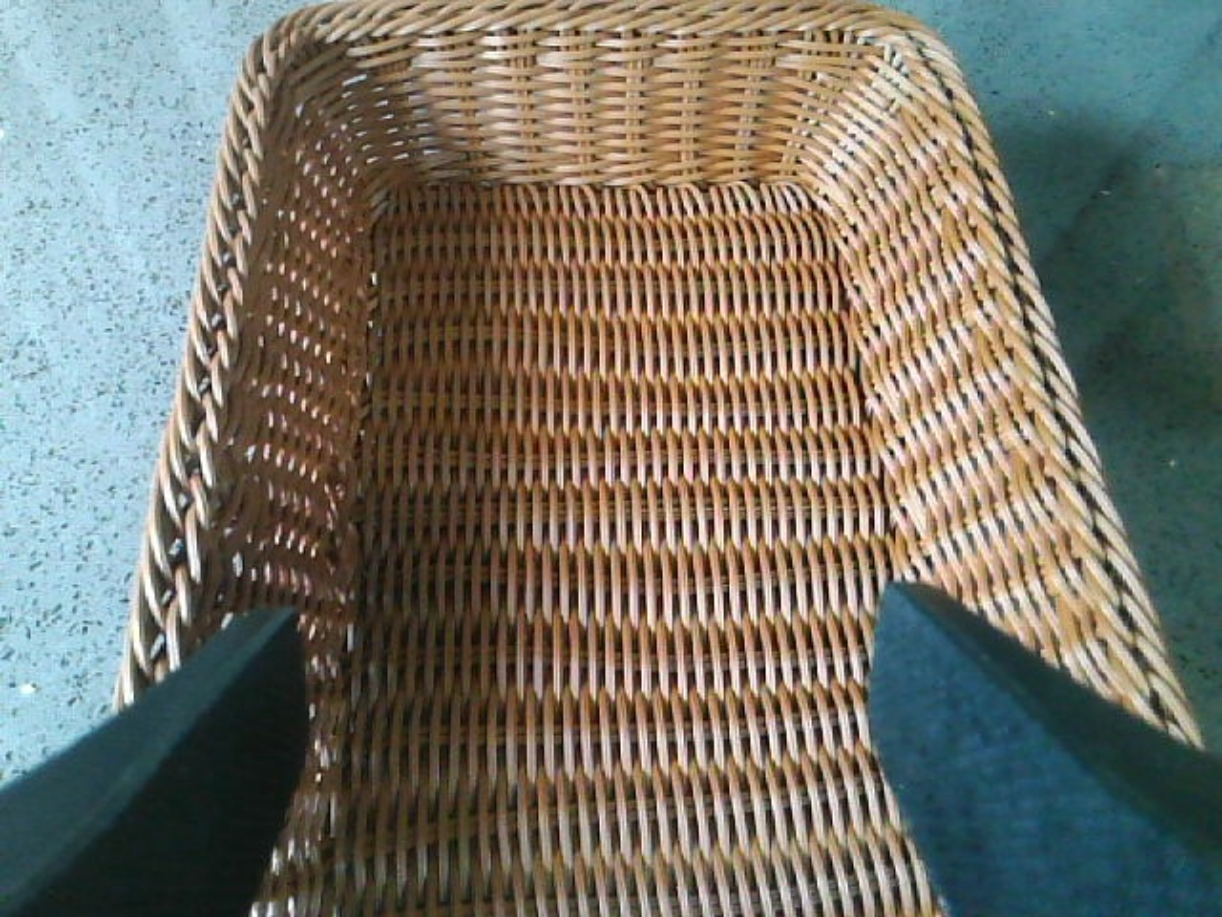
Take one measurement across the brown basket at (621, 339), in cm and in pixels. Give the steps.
Real size ~ 24.4 cm
Edge pixels: (161, 457), (1095, 457)
Size in pixels = 1095 - 161 = 934 px
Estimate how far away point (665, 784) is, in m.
0.264
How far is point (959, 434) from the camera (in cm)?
28.6
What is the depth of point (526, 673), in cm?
27.8
